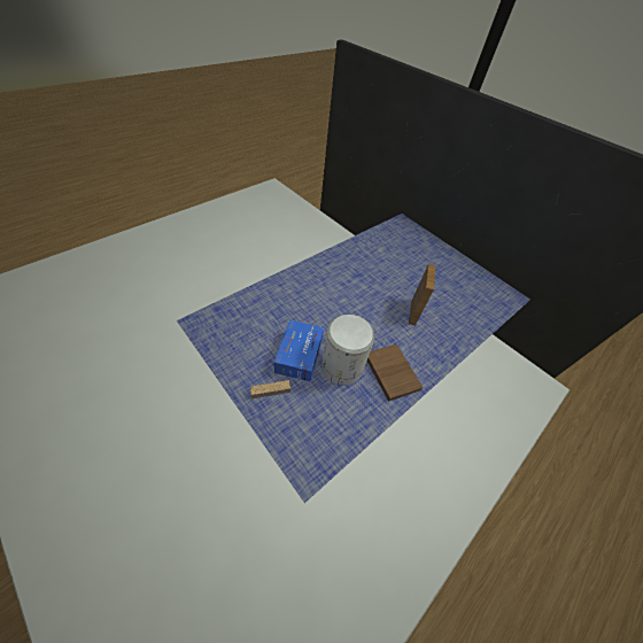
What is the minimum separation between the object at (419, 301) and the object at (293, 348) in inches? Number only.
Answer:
7.2
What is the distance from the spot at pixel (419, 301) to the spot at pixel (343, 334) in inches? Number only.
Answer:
7.7
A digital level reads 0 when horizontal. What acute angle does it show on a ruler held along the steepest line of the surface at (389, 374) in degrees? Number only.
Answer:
0
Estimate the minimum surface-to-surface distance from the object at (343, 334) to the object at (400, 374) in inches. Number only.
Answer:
0.5
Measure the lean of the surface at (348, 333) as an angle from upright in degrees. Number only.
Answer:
90
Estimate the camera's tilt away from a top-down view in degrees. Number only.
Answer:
39
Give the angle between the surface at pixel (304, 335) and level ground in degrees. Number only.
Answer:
0
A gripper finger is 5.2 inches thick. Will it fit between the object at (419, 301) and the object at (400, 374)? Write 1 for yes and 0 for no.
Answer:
0
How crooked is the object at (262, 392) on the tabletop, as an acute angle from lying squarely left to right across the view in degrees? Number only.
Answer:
13
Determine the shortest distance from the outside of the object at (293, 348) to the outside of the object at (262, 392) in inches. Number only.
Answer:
0.5
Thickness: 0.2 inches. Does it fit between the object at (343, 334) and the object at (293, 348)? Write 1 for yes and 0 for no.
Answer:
1
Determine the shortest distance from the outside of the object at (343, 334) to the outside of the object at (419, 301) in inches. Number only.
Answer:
5.5
